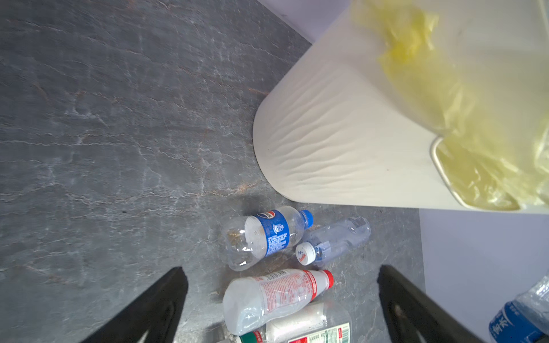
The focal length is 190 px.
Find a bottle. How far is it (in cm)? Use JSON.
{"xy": [254, 236], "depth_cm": 24.5}
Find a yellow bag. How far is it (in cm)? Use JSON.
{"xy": [481, 103], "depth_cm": 10.0}
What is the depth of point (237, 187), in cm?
30.9
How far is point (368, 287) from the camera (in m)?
0.46
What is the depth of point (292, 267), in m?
0.35
